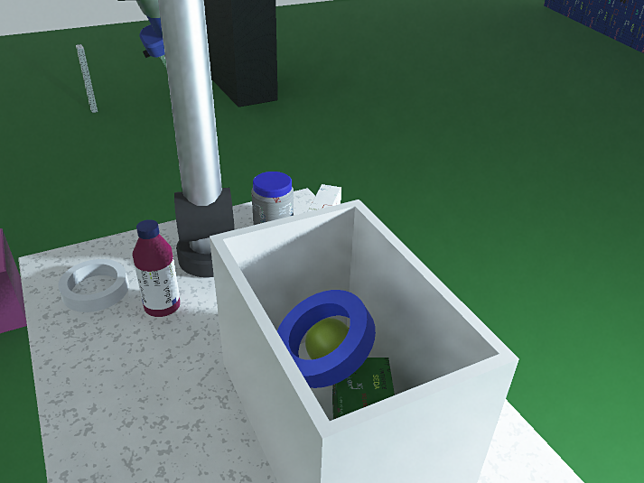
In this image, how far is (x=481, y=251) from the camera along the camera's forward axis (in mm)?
2219

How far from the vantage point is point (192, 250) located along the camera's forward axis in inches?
37.15

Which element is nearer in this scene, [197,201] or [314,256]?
[314,256]

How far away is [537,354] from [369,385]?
129.4 cm

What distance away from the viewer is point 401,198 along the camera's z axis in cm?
252.2

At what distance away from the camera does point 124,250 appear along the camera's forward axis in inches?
39.21

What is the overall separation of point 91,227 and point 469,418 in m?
2.056

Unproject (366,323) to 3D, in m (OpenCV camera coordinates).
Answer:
(0.047, 0.088, 0.606)

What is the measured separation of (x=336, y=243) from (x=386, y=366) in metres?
0.170

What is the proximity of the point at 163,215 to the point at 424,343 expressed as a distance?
189.7 centimetres

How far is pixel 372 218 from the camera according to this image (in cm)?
70.2

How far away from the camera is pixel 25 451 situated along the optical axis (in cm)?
146.4

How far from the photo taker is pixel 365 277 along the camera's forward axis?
0.748 metres

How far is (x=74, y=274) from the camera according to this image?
909mm

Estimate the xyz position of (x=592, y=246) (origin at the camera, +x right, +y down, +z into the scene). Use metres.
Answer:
(1.072, 0.018, 2.267)

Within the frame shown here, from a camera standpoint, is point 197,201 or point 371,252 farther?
point 197,201

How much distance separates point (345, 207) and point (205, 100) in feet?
0.928

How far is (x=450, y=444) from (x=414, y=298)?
16.2 centimetres

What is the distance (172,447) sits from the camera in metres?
0.684

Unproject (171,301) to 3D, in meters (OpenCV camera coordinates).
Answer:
(-0.229, 0.092, 0.859)
